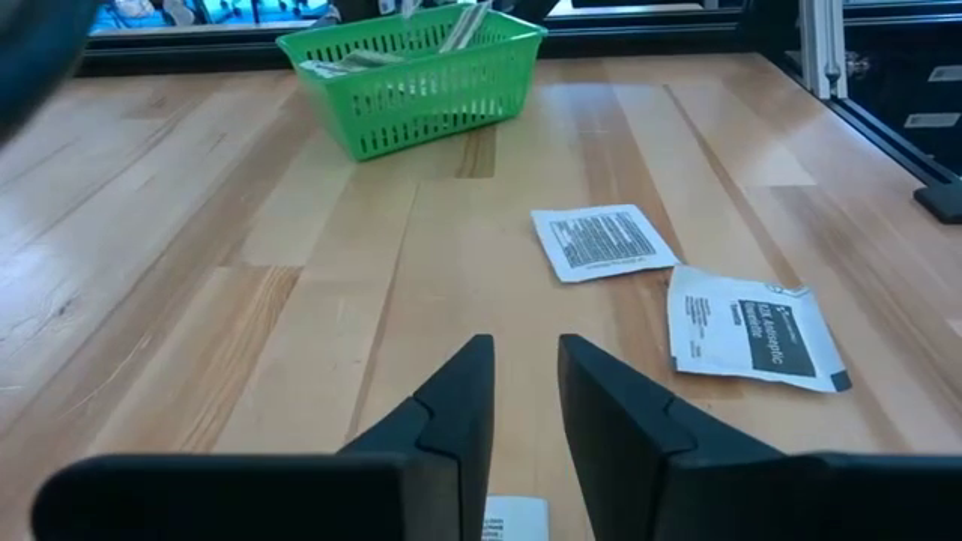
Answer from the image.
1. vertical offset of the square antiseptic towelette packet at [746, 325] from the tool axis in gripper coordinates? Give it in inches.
down 1.1 inches
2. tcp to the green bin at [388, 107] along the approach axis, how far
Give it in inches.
8.4 inches
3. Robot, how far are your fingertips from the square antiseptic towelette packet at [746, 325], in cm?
12.4 centimetres
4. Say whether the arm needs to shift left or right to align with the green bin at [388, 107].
left
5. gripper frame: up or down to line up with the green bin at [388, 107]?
up
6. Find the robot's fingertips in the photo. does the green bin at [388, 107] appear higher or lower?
higher
